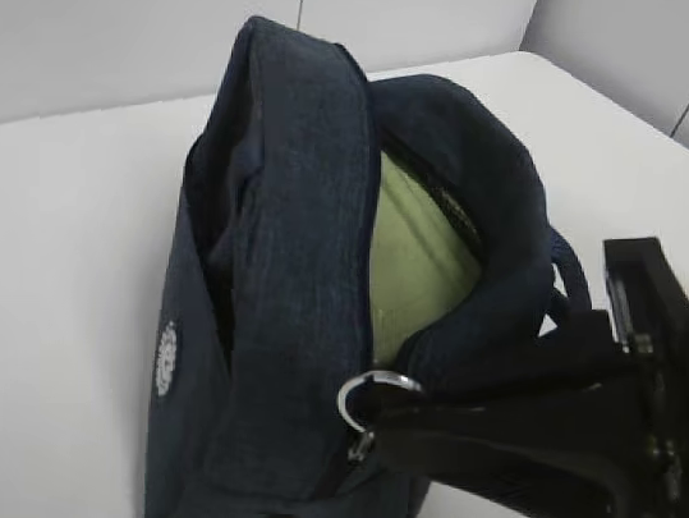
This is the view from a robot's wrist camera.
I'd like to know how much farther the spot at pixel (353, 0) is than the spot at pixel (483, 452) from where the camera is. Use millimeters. 463
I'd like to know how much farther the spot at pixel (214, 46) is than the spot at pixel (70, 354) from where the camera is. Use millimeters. 195
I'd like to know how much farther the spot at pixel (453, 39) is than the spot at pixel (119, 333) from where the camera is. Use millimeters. 355
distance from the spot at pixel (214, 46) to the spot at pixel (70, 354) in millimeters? 321
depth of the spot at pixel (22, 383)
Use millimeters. 367
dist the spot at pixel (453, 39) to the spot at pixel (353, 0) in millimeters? 174
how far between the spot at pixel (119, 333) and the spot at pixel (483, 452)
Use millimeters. 290
